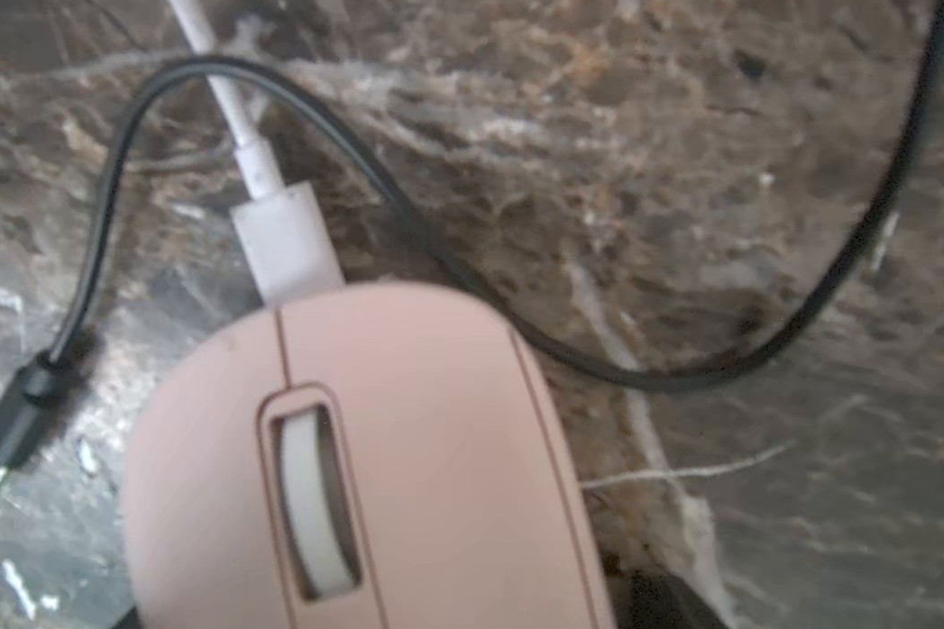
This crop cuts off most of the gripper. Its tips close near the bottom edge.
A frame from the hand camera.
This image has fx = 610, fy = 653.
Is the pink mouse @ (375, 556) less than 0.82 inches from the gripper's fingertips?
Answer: No
